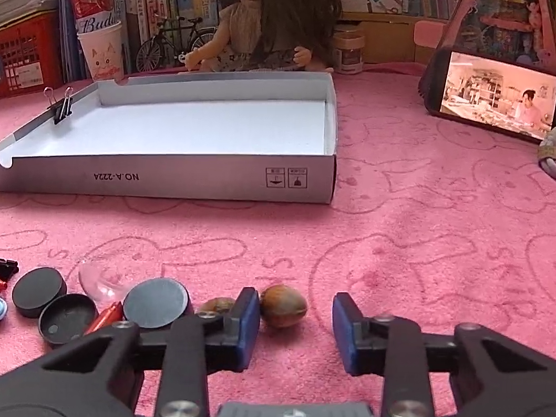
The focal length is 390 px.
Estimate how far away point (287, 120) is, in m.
0.391
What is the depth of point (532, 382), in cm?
5.7
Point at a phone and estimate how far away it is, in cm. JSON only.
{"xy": [521, 101], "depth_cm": 36.3}
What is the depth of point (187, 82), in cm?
44.8
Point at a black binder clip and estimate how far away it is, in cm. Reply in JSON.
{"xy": [59, 108], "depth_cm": 36.9}
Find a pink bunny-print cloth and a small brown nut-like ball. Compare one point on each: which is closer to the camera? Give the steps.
Pink bunny-print cloth: pixel (445, 226), depth ≈ 23.9 cm
Small brown nut-like ball: pixel (281, 305), depth ≈ 16.0 cm
Compare the depths: 16.0 < 23.9
Closer: small brown nut-like ball
